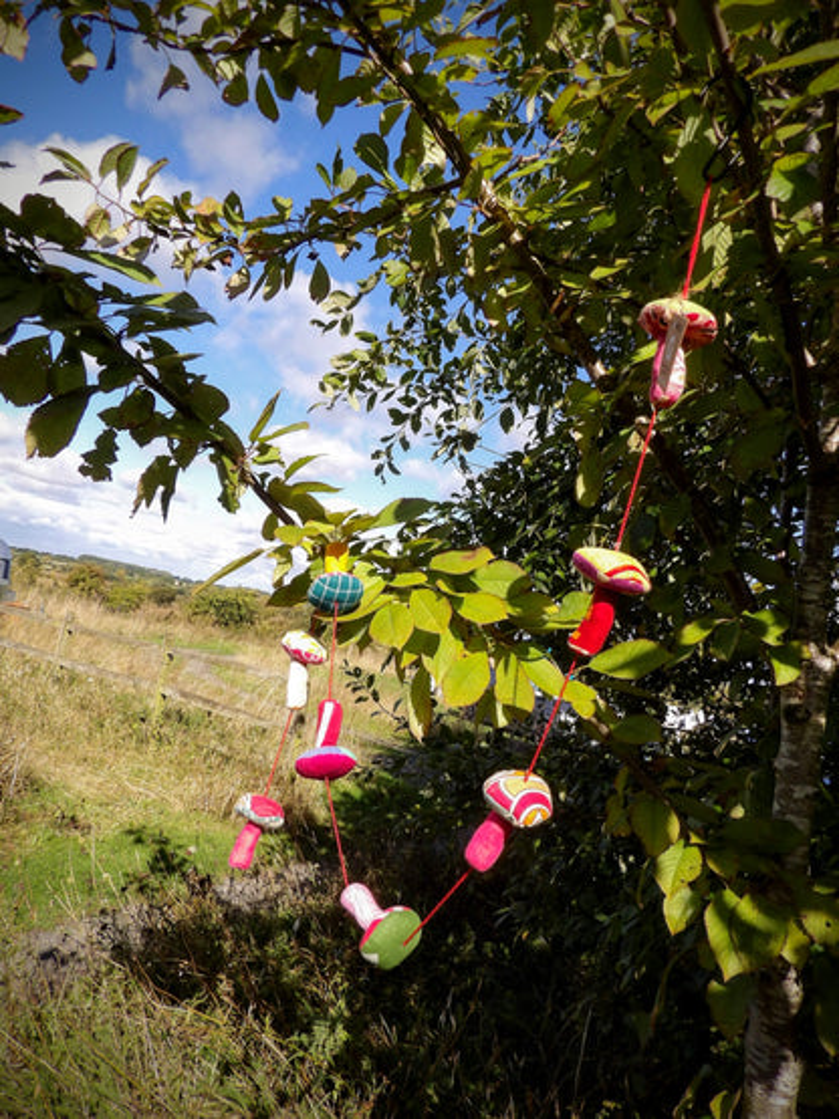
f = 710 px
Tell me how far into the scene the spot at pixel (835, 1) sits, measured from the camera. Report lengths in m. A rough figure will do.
0.54

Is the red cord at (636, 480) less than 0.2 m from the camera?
No

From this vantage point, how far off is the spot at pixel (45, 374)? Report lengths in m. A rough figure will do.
0.47

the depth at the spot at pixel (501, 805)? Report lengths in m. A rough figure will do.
0.55

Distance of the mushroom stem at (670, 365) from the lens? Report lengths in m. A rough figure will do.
0.49

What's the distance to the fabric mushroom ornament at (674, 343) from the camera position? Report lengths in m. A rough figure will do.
0.48

